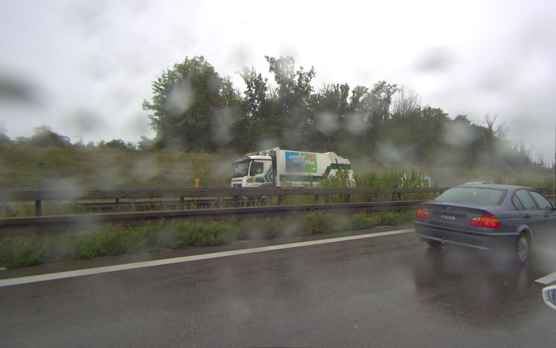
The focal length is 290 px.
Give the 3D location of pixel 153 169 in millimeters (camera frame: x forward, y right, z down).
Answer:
(30501, -13561, -662)

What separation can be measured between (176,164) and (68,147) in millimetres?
11407

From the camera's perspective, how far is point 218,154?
3980cm

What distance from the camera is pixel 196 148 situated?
4643cm

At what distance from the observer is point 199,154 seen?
124 ft

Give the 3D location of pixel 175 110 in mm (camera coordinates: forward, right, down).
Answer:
(43844, -16046, -9730)

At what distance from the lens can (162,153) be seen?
35.3 meters

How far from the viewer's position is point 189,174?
3168 centimetres

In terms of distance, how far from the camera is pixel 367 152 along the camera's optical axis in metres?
71.4

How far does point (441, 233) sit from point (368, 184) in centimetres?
541

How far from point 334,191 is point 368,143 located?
218 feet

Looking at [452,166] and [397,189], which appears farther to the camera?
[452,166]

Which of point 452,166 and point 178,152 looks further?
point 452,166

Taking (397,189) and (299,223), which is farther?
(397,189)

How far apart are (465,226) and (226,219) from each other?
4.85 meters

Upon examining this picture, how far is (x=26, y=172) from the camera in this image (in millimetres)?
24809

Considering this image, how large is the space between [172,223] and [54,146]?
3315 cm

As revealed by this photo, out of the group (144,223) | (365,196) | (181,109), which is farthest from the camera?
(181,109)

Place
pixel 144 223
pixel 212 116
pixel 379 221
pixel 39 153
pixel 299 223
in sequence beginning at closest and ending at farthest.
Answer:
pixel 144 223, pixel 299 223, pixel 379 221, pixel 39 153, pixel 212 116

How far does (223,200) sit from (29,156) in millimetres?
28785

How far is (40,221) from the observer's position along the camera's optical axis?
5.13 m

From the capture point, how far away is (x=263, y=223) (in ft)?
23.7

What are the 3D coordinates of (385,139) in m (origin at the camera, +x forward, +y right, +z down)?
(75.94, 28.18, -9.30)
